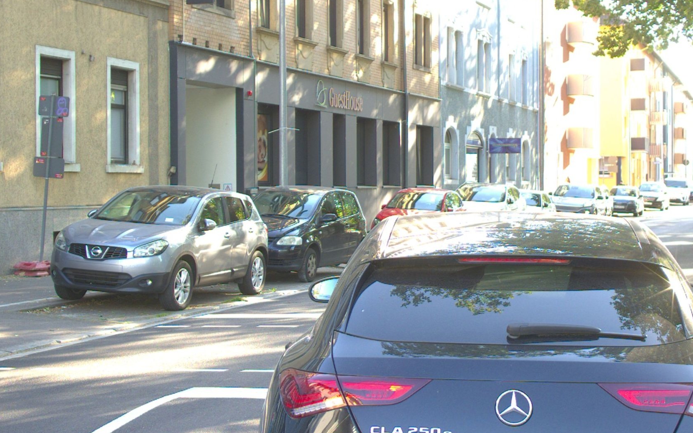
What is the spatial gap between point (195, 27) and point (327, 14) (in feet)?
27.8

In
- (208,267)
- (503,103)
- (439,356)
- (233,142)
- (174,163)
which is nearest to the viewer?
(439,356)

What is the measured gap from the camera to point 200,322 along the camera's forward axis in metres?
17.3

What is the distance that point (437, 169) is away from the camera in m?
47.9

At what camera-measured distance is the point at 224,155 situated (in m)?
32.3

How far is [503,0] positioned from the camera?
187 ft

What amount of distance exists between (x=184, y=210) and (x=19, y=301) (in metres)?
3.65

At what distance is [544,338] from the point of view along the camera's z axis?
442 cm

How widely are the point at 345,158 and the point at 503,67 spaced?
19445 millimetres

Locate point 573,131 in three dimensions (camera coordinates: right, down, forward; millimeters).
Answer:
(11621, -4316, 72678)

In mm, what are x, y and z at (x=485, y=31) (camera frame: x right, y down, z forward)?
(5266, -6967, 53936)

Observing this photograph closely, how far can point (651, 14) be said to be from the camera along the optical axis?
4859 centimetres

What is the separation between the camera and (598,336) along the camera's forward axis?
4555 millimetres

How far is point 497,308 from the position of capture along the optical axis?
4720mm

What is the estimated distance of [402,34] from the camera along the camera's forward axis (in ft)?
144

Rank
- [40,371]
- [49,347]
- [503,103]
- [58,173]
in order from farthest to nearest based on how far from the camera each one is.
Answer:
1. [503,103]
2. [58,173]
3. [49,347]
4. [40,371]

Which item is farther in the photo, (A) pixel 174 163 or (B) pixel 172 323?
(A) pixel 174 163

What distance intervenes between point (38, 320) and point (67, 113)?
23.0 feet

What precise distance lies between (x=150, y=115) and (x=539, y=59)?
39318mm

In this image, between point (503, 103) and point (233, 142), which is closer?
point (233, 142)

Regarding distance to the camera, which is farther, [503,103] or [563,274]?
[503,103]

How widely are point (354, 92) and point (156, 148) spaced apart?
12.0 meters

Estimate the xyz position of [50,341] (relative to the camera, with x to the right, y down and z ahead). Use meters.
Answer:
(-3.18, 1.33, 15.23)
